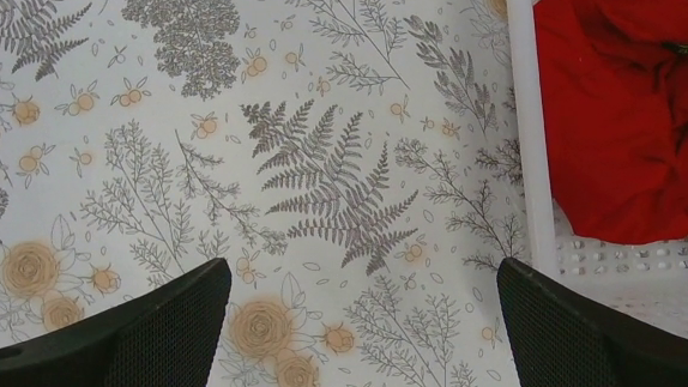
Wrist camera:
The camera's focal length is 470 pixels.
If the goal is to get the red cloth @ (x=647, y=119) nearer the photo's vertical midline, should I tap its left or right side? -> Right.
If you ran np.fliplr on the photo, which side would the basket @ (x=671, y=285) appear on, right or left? -> Left.
